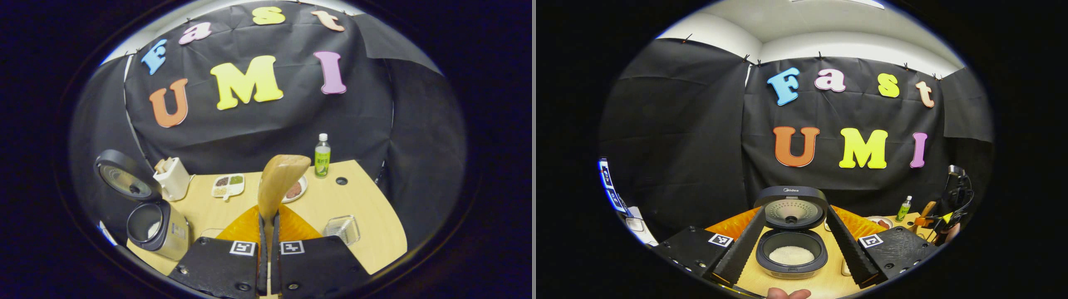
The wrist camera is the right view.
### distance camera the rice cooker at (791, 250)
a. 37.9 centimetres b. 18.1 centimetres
a

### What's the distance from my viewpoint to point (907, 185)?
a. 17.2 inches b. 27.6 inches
b

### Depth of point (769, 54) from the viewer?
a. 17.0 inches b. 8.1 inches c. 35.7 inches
c

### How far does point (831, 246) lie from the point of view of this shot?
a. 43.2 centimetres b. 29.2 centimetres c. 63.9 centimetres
a

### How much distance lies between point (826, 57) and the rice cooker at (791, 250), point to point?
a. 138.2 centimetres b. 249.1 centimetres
a

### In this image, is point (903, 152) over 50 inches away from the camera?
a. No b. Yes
a

